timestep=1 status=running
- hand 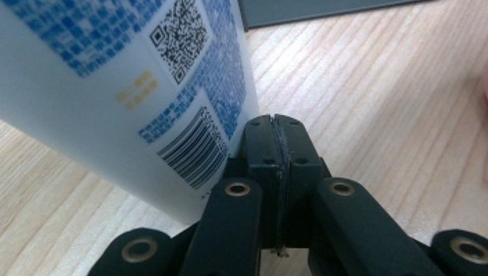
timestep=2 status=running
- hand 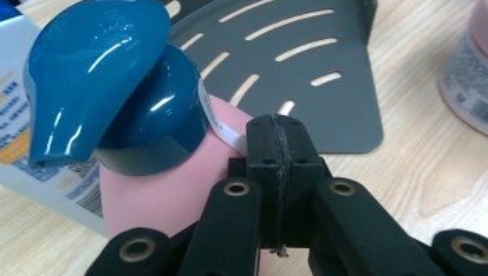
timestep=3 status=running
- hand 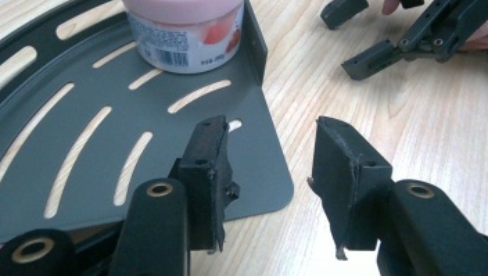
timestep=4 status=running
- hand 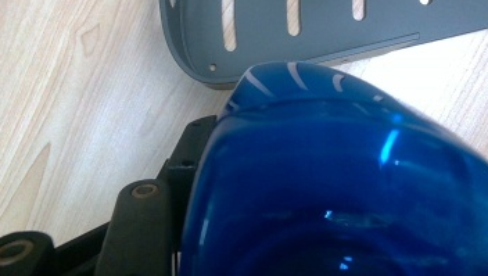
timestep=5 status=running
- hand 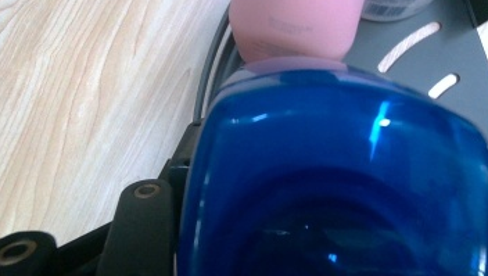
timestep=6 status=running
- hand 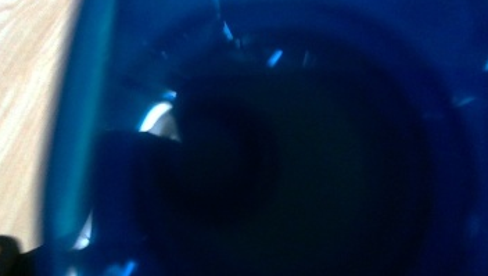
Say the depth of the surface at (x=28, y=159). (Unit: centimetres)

approximately 19.9 cm

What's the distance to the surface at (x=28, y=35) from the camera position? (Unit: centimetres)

approximately 20.9 cm

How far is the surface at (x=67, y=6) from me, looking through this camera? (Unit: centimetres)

approximately 20.9 cm

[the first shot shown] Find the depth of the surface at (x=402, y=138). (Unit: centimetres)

approximately 10.9 cm

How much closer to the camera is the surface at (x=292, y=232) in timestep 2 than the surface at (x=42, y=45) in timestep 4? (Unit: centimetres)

10.7 cm

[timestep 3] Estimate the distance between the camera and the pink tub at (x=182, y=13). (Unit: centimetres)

approximately 19.4 cm

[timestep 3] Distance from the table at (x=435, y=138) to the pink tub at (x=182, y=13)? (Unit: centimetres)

approximately 20.8 cm

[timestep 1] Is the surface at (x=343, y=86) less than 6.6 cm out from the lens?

no

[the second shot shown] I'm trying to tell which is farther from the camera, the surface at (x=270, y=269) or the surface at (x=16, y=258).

the surface at (x=16, y=258)

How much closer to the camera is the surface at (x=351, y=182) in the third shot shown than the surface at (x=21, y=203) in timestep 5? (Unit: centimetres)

16.4 cm

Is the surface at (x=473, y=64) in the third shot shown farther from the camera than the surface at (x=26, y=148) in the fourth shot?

yes

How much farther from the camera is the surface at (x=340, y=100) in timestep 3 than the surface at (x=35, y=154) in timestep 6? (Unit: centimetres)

4.5 cm

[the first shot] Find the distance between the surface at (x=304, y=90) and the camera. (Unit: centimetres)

approximately 12.5 cm

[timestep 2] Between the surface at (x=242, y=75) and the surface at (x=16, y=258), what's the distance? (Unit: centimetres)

approximately 20.5 cm

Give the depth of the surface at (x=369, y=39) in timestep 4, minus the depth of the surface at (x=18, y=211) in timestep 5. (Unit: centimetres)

-5.8 cm

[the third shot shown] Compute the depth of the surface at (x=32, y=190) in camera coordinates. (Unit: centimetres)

approximately 18.9 cm

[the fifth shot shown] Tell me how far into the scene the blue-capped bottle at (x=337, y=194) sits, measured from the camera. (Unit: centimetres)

approximately 6.7 cm

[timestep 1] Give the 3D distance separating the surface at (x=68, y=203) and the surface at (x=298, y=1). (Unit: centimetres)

approximately 13.8 cm

